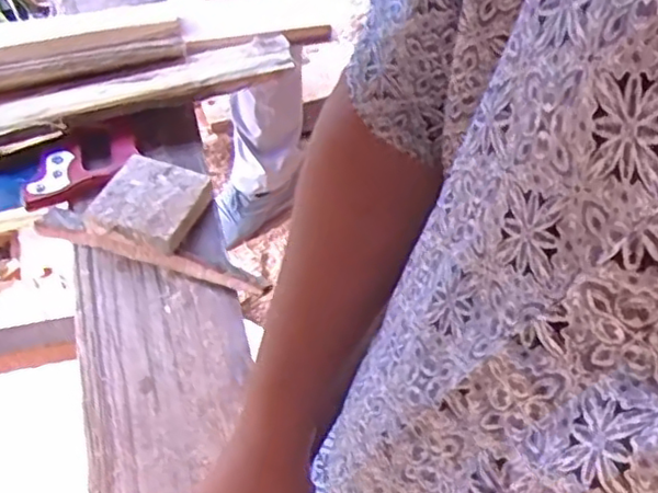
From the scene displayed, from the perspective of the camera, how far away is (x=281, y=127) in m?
1.514

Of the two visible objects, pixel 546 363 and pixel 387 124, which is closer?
pixel 546 363

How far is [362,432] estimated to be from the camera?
0.330 metres

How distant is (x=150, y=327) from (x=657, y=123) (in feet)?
1.883

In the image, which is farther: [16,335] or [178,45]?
[178,45]

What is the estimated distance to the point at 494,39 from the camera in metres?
0.286

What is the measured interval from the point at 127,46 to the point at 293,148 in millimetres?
679

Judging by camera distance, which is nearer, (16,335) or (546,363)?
(546,363)

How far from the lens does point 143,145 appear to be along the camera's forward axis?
2.617 ft

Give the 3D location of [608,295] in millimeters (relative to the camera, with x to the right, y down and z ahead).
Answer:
(74, 13, 192)

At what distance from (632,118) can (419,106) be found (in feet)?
0.540

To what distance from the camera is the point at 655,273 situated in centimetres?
17.8

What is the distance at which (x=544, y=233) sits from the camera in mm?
224

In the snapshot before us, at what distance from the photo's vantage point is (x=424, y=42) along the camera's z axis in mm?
320

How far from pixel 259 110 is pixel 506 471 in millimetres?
1301

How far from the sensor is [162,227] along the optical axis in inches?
27.50

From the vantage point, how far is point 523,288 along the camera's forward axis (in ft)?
0.773

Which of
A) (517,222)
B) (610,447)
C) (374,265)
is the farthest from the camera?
(374,265)

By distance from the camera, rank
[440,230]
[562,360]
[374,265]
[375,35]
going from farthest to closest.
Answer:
[374,265] > [375,35] > [440,230] > [562,360]

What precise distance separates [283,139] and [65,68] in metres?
0.764

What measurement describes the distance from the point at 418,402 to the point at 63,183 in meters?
0.607

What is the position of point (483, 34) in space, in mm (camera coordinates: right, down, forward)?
(61, -85, 288)

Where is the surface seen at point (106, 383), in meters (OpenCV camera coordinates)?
(-0.204, 0.126, 0.656)
